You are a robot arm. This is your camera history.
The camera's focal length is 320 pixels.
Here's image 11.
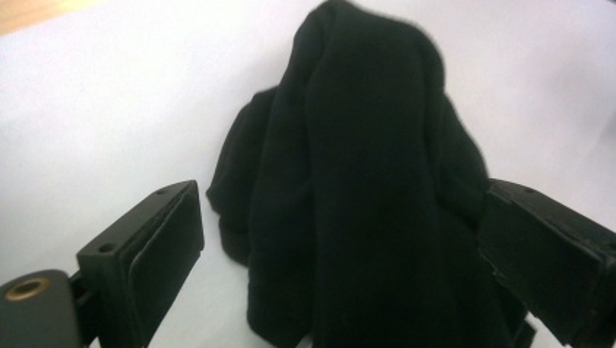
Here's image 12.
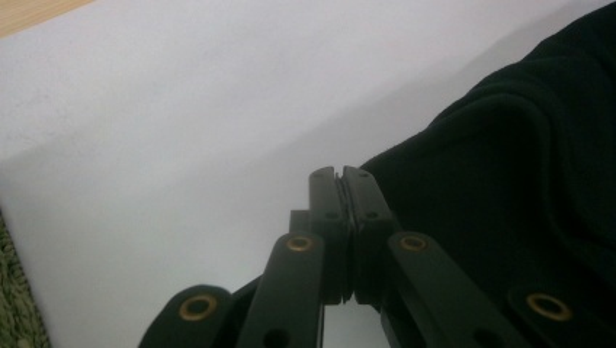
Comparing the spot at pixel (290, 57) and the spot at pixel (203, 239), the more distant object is the spot at pixel (290, 57).
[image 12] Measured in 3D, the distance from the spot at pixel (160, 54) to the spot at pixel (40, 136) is nine centimetres.
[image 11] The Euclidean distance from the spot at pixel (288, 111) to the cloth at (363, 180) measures six centimetres.
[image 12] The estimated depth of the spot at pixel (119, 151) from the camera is eighteen centimetres.
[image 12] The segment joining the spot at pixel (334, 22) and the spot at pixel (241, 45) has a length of seven centimetres.
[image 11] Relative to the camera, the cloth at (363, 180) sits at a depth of thirteen centimetres.
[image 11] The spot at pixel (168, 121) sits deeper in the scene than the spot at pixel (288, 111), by five centimetres.
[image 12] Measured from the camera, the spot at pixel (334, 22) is twenty-three centimetres away.
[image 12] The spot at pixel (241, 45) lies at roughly twenty-one centimetres from the camera.
